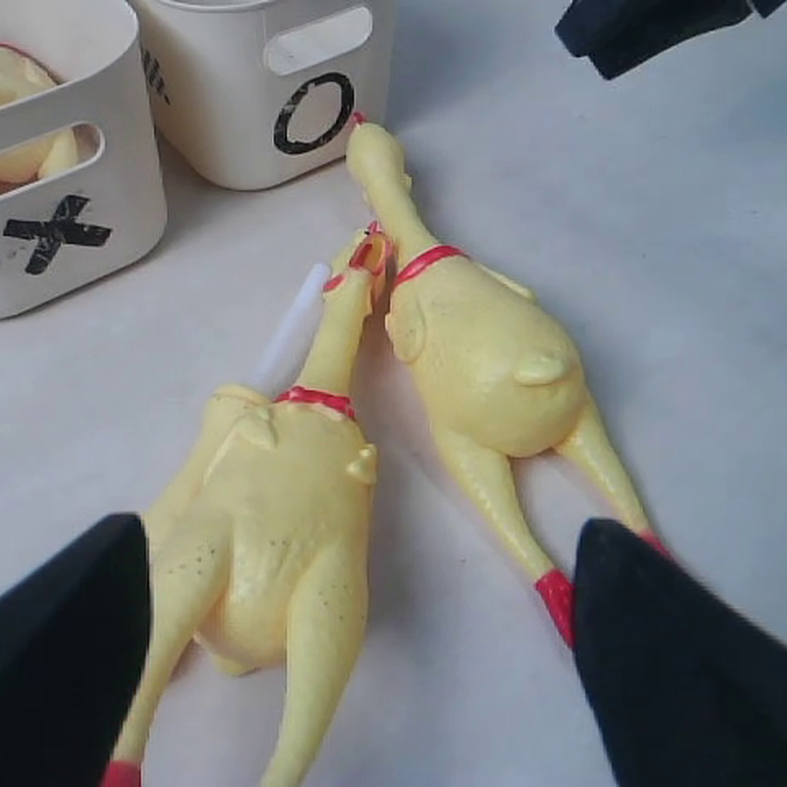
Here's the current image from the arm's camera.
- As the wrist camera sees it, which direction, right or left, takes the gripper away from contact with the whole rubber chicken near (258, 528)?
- Right
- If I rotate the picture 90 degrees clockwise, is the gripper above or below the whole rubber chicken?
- Below
